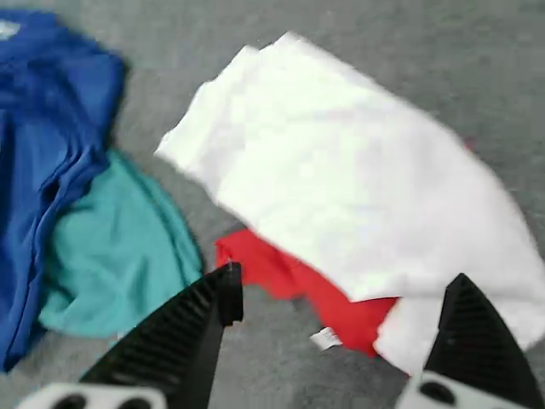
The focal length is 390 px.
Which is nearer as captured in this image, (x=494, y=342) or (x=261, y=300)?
(x=494, y=342)

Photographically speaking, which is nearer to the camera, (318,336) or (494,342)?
(494,342)

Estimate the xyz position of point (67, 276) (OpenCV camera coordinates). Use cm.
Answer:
(-14.7, 5.7, 29.1)

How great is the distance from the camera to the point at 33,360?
0.987 feet

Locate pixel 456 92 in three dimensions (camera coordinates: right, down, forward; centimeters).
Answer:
(14.7, -8.3, 29.7)

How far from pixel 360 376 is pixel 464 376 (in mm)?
226

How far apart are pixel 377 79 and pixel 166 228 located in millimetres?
199

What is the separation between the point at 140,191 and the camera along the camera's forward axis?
29.5cm

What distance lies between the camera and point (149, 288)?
284 mm

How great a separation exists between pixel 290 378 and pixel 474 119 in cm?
23.8

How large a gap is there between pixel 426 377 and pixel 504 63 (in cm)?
30.4

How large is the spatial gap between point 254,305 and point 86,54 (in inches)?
9.37

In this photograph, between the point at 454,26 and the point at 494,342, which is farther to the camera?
the point at 454,26

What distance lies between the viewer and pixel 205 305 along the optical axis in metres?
0.10

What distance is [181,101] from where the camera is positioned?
0.31m

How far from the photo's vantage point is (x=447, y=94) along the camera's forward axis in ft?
0.98

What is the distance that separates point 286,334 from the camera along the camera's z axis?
0.29 metres

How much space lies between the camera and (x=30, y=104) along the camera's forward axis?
11.70 inches

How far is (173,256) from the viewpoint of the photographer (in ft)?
0.94

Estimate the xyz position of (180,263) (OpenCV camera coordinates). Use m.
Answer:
(-0.061, 0.047, 0.288)

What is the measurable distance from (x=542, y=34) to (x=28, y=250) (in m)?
0.42
